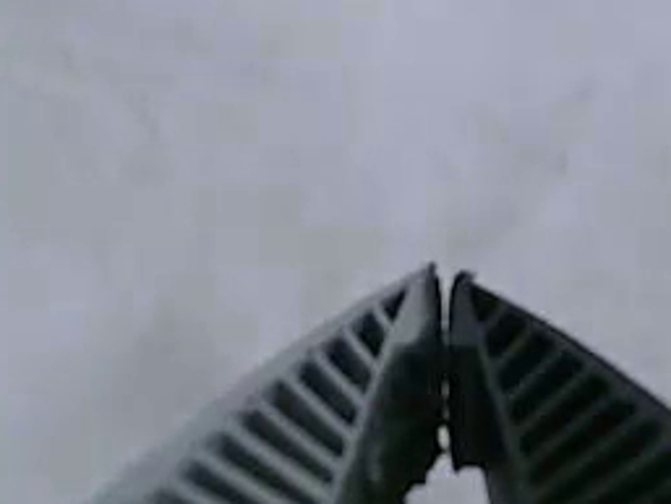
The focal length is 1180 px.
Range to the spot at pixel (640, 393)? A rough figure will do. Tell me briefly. Close to 10 cm.
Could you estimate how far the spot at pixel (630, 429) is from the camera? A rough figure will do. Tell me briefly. Depth: 10 cm.
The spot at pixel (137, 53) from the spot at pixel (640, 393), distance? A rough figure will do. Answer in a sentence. They're about 9 cm apart.
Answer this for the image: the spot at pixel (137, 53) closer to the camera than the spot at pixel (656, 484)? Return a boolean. False
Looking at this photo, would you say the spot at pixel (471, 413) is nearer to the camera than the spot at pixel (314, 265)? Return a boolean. True
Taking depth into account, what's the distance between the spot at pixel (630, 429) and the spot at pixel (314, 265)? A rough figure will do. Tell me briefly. ~7 cm
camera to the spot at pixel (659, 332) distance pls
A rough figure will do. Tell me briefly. Approximately 15 cm.
